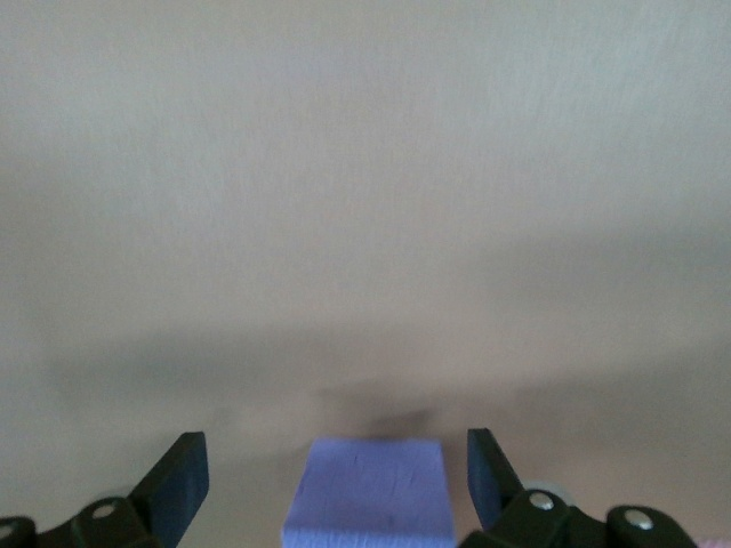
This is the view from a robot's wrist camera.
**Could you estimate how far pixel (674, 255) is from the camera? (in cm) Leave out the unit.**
18

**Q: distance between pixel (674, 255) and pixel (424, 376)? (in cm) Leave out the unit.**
12

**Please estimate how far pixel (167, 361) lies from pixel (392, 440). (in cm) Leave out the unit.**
12

